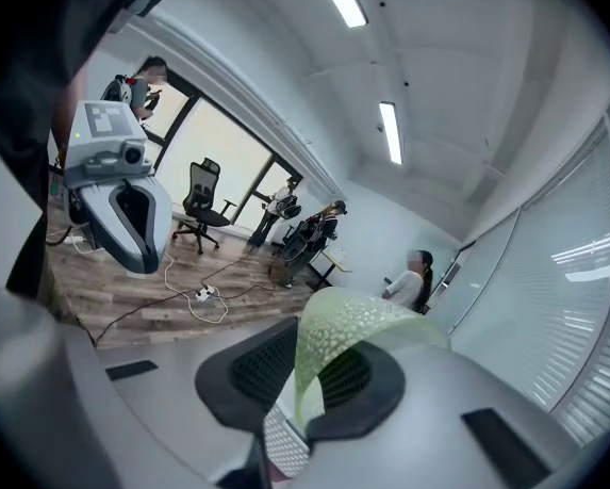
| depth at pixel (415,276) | 1.25 m. |
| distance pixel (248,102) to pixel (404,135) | 2.74 m. |
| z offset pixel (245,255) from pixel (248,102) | 0.98 m. |
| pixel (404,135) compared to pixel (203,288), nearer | Pixel (203,288). |
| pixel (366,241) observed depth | 3.50 m. |
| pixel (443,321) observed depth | 1.19 m. |
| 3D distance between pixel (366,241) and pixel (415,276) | 2.32 m. |
